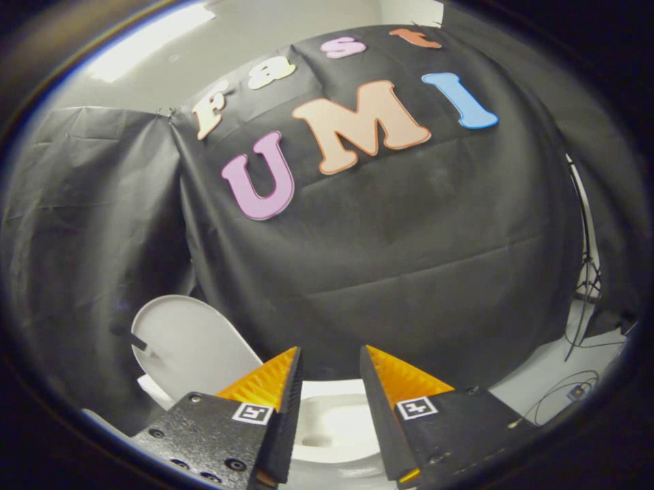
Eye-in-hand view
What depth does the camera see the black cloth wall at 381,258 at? 592 mm
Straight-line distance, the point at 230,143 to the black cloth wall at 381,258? 776 mm
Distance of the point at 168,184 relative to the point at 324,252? 770 mm
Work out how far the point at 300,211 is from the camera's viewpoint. 665 mm
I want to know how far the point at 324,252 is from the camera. 646 mm
